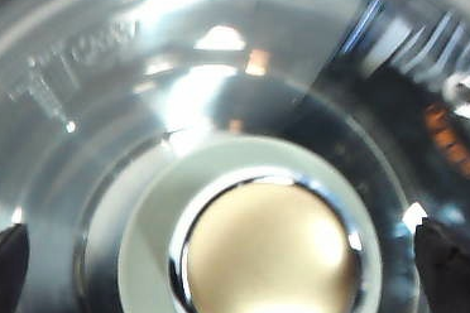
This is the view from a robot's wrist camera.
Aligning the fingers with the knob at (x=252, y=266), as seen in the wrist camera, takes a vertical move of 0.005 m down.
Taken left-right from the claw, the knob at (x=252, y=266) is located 0.006 m right.
Along the gripper's pointing direction, the knob at (x=252, y=266) lies ahead of the fingertips by 0.005 m.
